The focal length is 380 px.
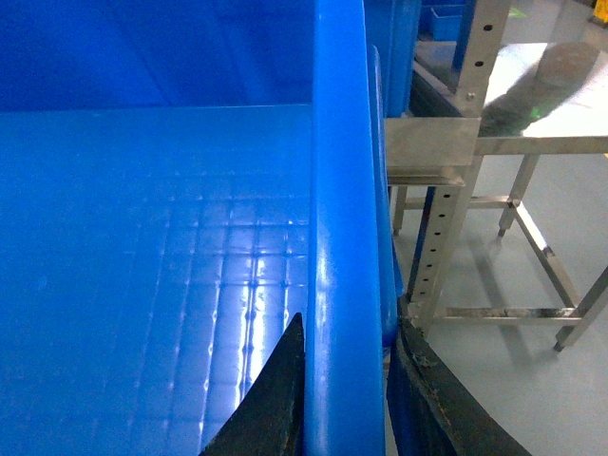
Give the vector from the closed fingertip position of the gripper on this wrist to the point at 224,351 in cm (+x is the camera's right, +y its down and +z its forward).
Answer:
(-6.1, 4.7, 12.8)

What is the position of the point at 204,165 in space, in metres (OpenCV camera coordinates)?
(-0.080, -0.053, 0.285)

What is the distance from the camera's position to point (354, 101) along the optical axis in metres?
0.100

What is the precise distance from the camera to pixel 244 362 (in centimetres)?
22.6

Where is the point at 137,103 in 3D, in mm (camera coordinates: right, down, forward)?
(-139, -107, 302)

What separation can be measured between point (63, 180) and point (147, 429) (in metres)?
0.196

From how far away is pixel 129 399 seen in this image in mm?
217

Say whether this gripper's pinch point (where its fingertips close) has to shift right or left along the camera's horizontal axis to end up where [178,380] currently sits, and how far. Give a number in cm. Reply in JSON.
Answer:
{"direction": "left", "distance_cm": 8.6}

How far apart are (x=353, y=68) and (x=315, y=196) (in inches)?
1.61

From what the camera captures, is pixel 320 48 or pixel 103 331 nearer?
pixel 320 48

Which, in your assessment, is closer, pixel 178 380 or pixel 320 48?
pixel 320 48

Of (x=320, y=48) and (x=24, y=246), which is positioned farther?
(x=24, y=246)

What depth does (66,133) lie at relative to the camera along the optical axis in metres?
0.303

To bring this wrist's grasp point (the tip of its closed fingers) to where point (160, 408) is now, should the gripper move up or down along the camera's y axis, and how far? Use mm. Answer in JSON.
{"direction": "down", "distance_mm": 74}

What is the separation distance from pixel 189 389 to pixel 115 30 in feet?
0.782

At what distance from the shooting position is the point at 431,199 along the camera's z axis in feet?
2.445

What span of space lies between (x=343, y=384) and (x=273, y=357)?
15mm

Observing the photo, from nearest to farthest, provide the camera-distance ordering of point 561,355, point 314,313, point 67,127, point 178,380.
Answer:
point 314,313 → point 178,380 → point 67,127 → point 561,355

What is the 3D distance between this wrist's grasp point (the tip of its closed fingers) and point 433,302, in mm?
961

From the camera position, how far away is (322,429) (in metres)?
0.066

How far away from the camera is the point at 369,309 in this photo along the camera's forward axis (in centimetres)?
7.9

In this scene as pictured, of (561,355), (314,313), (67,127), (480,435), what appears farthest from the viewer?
(561,355)

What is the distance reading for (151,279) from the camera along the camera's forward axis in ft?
0.831

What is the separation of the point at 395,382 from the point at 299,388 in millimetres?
24

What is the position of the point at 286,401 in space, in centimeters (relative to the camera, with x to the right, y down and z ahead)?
(-0.4, 2.9, 6.7)

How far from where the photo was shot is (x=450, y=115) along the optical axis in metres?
0.568

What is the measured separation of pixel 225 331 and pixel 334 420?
0.589 ft
